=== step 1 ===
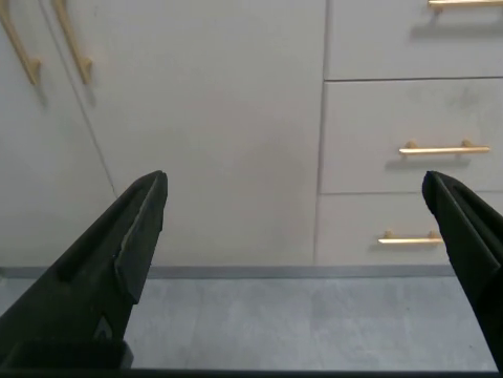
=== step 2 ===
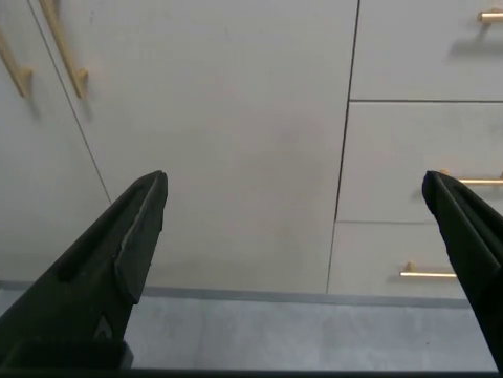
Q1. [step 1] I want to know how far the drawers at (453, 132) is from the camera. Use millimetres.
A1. 519 mm.

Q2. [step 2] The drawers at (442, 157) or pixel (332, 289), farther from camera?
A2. Pixel (332, 289).

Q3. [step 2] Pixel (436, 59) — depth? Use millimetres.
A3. 383 mm.

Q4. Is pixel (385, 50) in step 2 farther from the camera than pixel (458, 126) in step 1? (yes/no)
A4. No.

